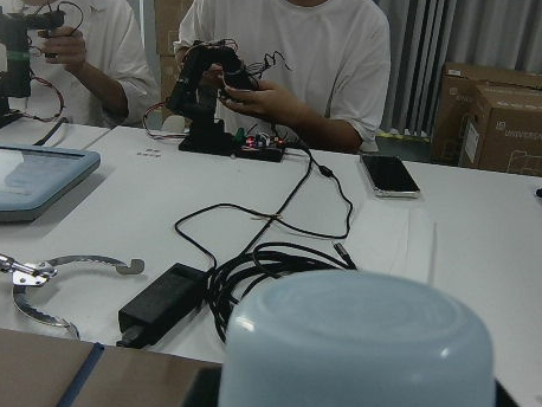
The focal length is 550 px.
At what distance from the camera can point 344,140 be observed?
1360mm

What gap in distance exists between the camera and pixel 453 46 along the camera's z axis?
3.10 m

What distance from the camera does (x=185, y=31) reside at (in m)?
1.46

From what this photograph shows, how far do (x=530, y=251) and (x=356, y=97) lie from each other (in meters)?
0.68

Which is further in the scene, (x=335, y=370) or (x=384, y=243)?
(x=384, y=243)

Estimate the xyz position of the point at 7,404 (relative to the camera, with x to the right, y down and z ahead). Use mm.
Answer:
(-193, 147, 416)

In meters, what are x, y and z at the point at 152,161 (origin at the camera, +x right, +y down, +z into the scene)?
(-0.214, -0.076, 1.005)

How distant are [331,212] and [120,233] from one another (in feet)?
1.05

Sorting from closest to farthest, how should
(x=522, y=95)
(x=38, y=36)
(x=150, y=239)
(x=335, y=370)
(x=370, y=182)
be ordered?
1. (x=335, y=370)
2. (x=150, y=239)
3. (x=370, y=182)
4. (x=38, y=36)
5. (x=522, y=95)

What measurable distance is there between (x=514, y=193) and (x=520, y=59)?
8.009 feet

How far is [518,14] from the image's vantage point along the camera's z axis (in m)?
2.96

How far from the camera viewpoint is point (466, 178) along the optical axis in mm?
1010

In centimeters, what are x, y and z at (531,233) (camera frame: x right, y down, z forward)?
(40.6, 4.7, 83.9)

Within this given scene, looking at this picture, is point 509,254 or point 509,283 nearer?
point 509,283

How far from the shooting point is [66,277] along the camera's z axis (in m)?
0.68

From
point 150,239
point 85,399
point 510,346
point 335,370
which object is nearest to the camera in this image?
point 335,370

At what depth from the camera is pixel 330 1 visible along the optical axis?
49.90 inches

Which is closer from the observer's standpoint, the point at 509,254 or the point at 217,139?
the point at 509,254

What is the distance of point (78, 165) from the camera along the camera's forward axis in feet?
2.90

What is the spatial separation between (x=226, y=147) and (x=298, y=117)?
0.30 metres

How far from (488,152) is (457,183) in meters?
1.62

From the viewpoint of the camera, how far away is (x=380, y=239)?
0.79m

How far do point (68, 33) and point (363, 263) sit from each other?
0.85 m
